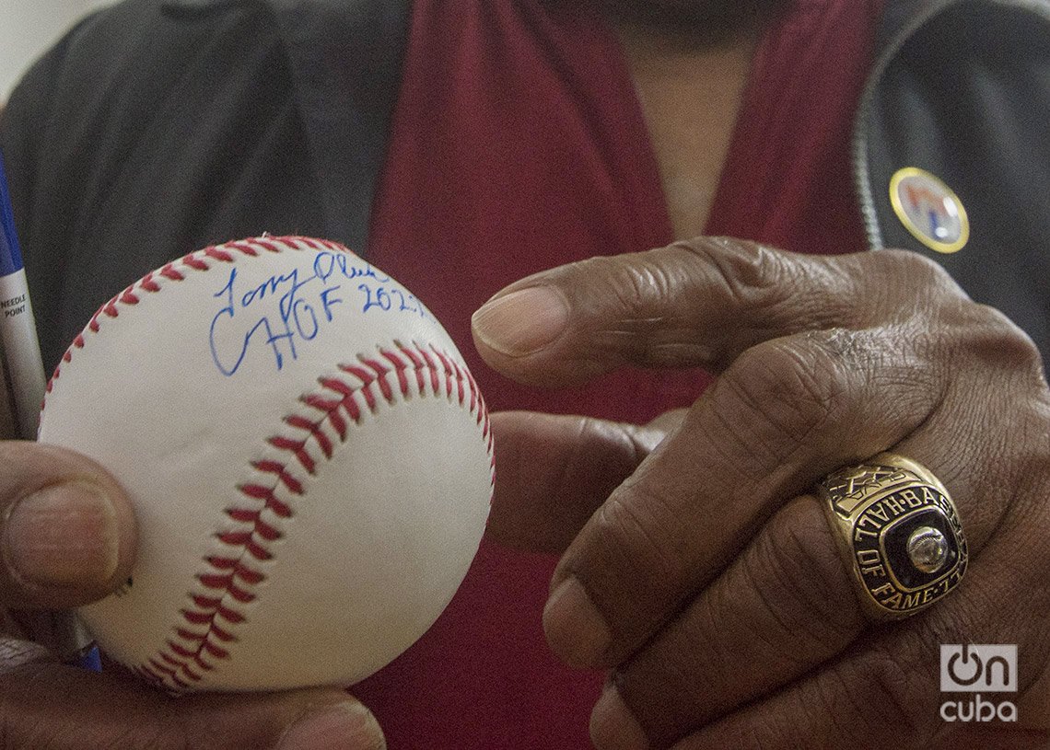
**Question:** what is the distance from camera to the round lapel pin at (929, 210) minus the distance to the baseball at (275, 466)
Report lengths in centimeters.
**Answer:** It's 13.8cm farther away.

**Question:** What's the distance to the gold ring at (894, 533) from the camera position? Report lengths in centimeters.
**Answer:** Roughly 22.1cm from the viewpoint.

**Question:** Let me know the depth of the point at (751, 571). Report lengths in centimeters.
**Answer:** The point at (751, 571) sits about 22.6cm away.

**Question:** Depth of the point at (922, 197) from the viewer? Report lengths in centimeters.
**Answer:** The point at (922, 197) sits about 35.2cm away.

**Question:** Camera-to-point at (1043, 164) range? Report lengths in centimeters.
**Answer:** 36.6cm or so.

